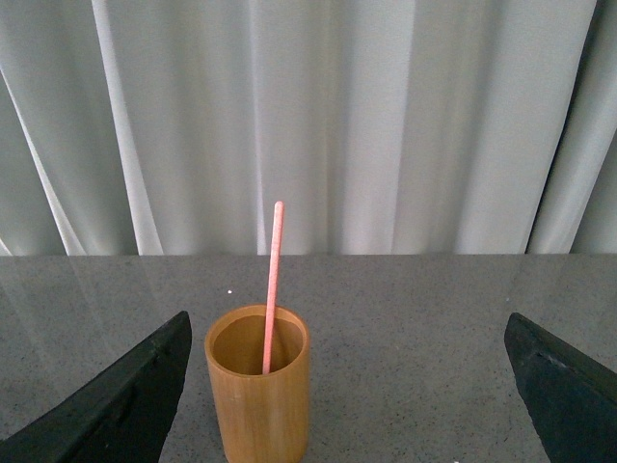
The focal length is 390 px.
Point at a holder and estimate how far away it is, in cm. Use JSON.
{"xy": [258, 391], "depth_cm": 27.7}
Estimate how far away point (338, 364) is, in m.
0.448
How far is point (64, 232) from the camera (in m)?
0.624
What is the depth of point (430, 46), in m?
0.492
